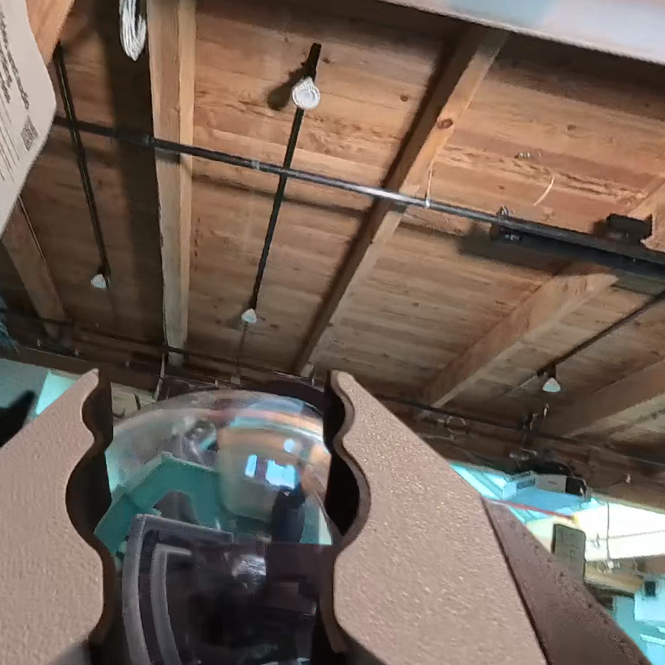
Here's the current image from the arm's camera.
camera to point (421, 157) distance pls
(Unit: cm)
300.4

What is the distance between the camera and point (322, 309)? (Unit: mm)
4868

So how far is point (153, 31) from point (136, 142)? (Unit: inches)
18.3

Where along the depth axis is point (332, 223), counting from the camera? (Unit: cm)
394.8

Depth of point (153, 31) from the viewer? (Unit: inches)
99.0

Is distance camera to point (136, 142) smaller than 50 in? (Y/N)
N

